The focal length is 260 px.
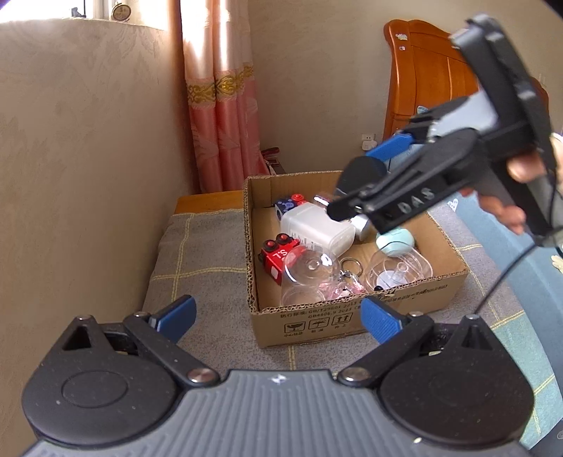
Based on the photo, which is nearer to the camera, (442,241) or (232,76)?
(442,241)

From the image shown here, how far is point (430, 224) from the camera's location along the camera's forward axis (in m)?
0.317

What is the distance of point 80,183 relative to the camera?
0.204 meters

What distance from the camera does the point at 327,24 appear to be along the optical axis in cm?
94.9

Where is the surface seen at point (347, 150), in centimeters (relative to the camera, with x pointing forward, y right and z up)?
(142.9, 40.1, 49.4)

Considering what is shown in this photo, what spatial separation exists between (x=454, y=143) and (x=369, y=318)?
0.116m

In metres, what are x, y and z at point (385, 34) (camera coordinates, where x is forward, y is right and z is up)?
(0.951, 0.542, 1.019)

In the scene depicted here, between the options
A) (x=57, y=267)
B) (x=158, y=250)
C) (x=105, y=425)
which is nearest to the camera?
(x=105, y=425)

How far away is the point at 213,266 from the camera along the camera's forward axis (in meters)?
0.350

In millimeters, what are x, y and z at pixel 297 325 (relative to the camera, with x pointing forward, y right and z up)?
(239, 18, -85)

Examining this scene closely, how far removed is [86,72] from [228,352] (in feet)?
1.146

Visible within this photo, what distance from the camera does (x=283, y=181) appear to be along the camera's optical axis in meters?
0.415

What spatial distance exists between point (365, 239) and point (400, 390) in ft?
1.098

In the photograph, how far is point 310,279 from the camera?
219 mm

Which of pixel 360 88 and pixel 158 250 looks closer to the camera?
pixel 158 250

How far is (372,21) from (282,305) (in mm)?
1407

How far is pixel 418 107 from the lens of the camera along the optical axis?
42.82 inches

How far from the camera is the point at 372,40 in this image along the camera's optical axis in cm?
100.0

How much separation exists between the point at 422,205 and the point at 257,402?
0.125 m

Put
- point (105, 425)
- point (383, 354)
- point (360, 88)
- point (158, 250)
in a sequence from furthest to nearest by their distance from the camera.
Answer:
point (360, 88)
point (158, 250)
point (383, 354)
point (105, 425)

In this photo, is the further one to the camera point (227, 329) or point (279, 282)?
point (279, 282)

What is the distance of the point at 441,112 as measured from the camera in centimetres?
17.9

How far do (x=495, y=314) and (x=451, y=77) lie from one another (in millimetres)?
1378
